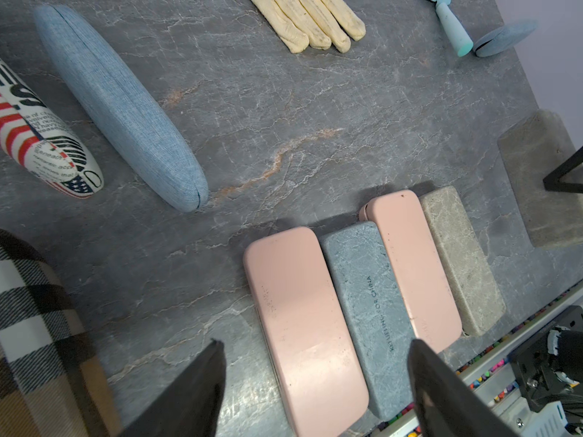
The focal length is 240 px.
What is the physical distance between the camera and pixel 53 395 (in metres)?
0.136

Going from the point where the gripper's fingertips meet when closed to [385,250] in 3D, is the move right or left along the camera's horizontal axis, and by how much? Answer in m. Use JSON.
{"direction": "right", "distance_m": 0.088}

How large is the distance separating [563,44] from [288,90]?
0.582 metres

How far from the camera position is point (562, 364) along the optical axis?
0.299 m

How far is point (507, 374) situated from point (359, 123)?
36.3 cm

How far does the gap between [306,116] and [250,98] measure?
6.5 centimetres

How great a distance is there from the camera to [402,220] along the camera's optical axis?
25.8 cm

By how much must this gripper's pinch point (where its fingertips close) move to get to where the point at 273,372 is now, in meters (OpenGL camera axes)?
(-0.023, -0.079, -0.126)

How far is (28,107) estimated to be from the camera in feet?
0.519

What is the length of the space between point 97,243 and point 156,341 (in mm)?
86

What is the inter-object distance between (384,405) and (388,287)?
0.095m

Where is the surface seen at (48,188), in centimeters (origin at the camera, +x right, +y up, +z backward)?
(-18.6, 2.2, -20.4)

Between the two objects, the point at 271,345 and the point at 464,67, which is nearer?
the point at 271,345

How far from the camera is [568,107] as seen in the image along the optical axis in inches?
17.40

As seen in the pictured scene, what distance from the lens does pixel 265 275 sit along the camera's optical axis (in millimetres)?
206

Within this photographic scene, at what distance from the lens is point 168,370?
0.659 ft

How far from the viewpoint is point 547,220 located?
0.267m

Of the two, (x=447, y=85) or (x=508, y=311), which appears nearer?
(x=508, y=311)

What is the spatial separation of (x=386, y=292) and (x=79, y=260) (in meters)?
0.257

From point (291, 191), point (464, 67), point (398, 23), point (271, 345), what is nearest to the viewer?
point (271, 345)

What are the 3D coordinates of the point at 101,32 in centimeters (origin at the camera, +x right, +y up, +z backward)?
(-17.5, 16.2, -24.0)

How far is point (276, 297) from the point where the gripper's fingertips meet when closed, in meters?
0.112

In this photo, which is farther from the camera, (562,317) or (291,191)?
(562,317)

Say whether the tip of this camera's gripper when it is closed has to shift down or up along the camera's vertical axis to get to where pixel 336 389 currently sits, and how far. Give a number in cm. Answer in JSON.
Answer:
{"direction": "down", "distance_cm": 8.5}

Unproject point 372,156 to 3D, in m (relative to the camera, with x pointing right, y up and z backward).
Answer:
(0.104, 0.074, -0.305)

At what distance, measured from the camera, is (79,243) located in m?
0.202

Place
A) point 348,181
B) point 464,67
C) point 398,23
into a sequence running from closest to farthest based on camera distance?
point 348,181 < point 398,23 < point 464,67
